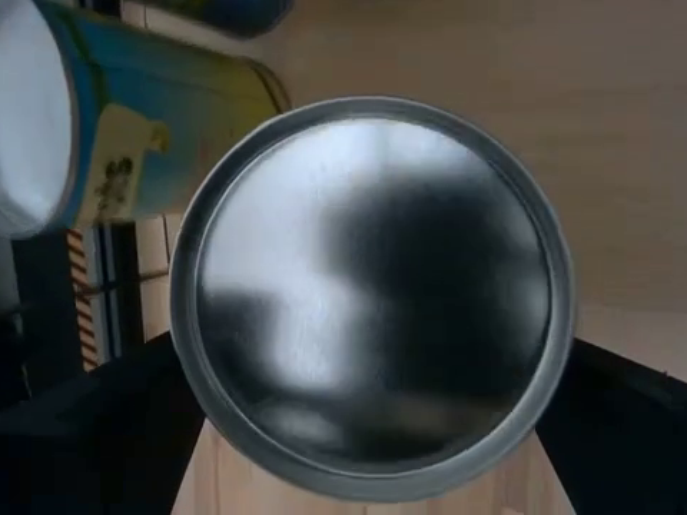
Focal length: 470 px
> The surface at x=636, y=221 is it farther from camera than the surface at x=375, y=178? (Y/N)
Y
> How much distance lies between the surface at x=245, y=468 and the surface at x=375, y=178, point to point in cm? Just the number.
25.5
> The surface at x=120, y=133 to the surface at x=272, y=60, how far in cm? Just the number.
8.7
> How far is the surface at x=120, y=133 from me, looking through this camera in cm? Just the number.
12.2
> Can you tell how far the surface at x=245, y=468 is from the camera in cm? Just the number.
27.7
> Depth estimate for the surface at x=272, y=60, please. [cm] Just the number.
18.8
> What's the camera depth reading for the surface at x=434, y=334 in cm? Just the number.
7.3
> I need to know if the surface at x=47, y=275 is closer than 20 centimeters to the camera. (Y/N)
N
